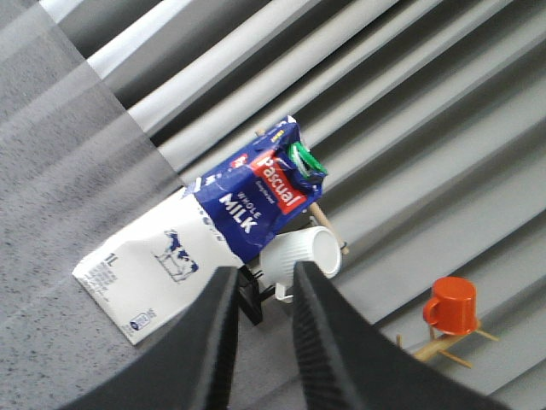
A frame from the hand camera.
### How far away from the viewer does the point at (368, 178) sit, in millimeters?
approx. 847 millimeters

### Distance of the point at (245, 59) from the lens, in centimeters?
approx. 74.4 centimeters

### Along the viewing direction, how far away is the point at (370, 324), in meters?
approx. 0.081 meters

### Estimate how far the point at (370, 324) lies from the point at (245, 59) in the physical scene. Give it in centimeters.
approx. 71.3 centimeters

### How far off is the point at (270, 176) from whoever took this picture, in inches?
approx. 12.0 inches

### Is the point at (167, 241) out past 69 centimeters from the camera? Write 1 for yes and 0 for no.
0

